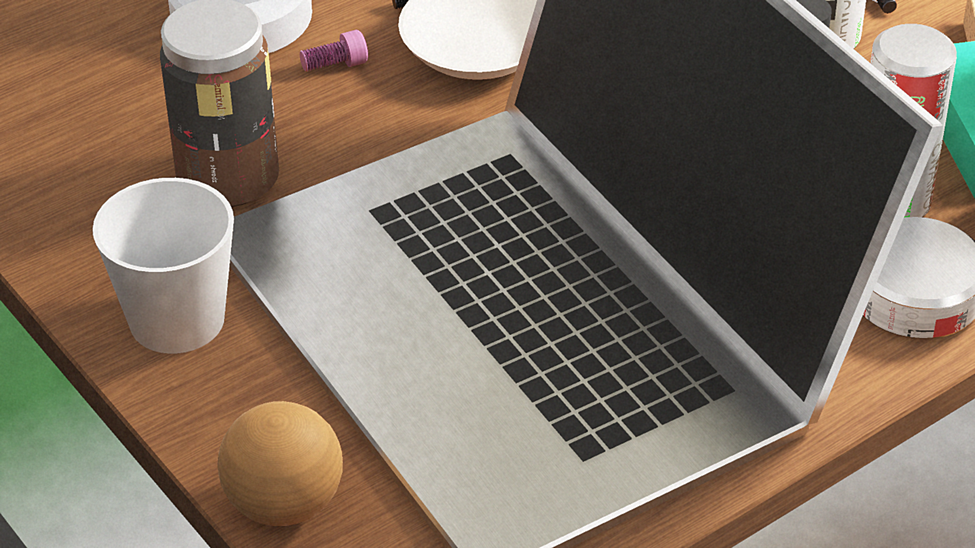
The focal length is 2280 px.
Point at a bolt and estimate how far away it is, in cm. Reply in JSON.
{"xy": [337, 52], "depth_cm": 164.0}
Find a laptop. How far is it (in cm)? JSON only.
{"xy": [601, 266], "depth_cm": 148.1}
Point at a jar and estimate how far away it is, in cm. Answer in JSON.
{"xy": [220, 98], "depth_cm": 147.3}
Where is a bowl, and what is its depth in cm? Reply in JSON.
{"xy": [467, 35], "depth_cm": 167.5}
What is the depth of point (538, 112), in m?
1.567
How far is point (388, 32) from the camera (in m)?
1.685
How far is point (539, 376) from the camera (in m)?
1.409
